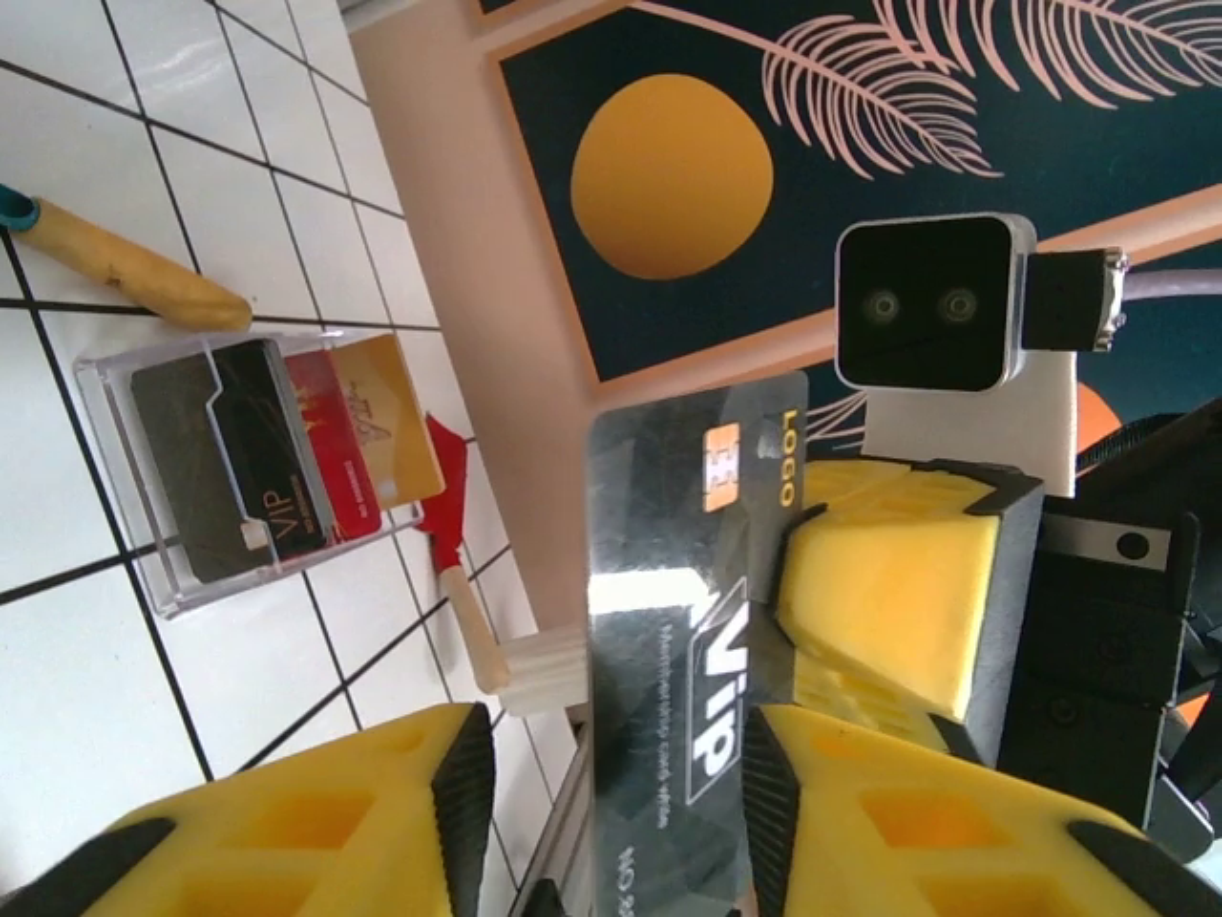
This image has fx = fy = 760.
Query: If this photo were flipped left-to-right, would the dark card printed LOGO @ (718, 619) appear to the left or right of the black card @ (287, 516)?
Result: left
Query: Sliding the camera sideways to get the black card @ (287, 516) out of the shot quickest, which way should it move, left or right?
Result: right
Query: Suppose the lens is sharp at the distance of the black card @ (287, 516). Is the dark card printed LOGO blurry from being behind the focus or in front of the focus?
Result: in front of the focus
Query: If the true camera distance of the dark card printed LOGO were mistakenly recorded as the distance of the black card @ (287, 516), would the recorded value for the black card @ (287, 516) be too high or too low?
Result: too low
